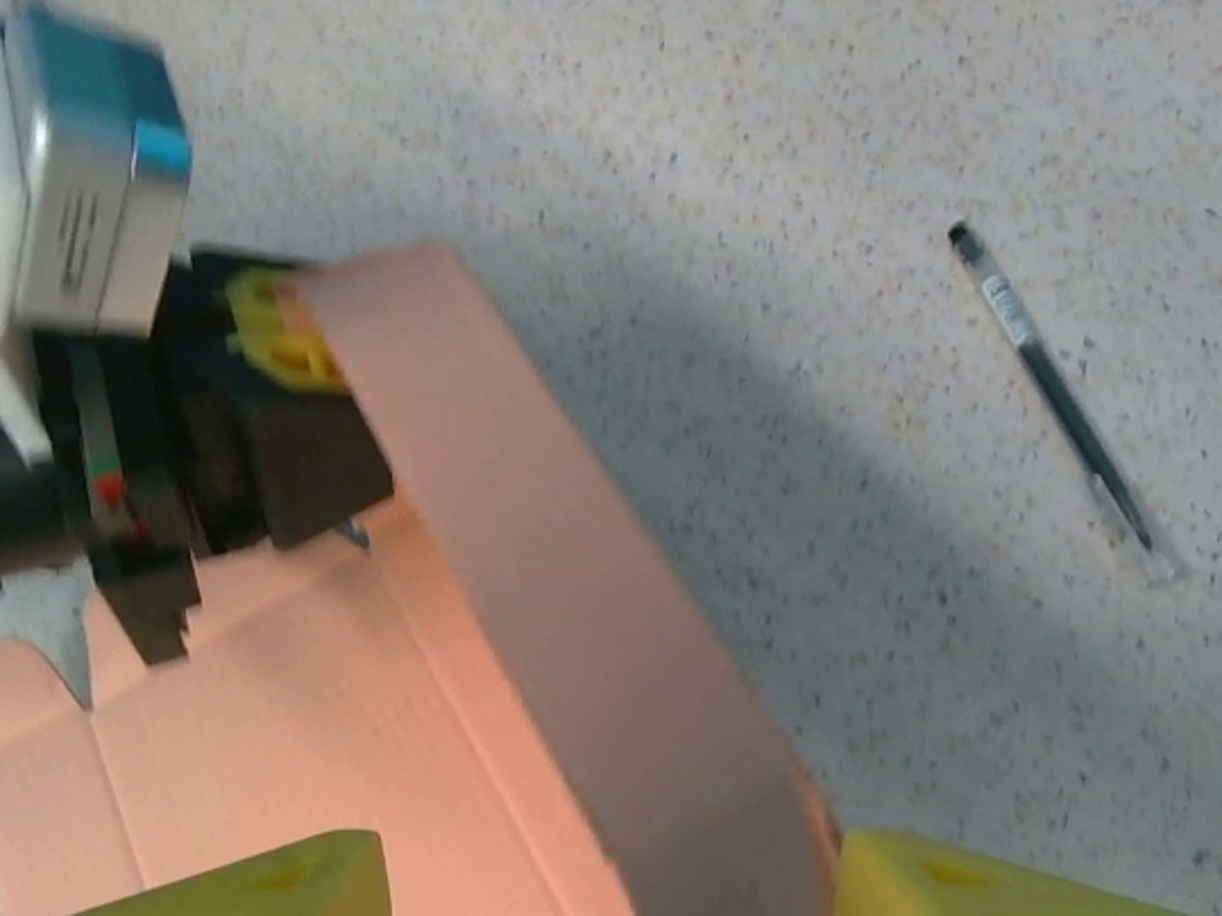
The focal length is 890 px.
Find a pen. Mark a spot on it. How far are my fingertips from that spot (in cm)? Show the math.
Where the fingertips would meet: pixel (610, 874), depth ≈ 9.3 cm
Pen: pixel (994, 286), depth ≈ 30.6 cm
Forward = object depth - fingertip depth = 30.6 - 9.3 = 21.3 cm
Right of the fingertips ≈ 13.6 cm
Down from the fingertips ≈ -12.4 cm
Total distance = √(forward² + right² + down²) = √(21.3² + 13.6² + (-12.4)²) = 28.1 cm
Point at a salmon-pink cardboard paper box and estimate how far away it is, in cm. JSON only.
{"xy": [506, 574], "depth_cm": 16.1}
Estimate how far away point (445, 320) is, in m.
0.198
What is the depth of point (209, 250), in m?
0.219
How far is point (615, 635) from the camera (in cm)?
15.6
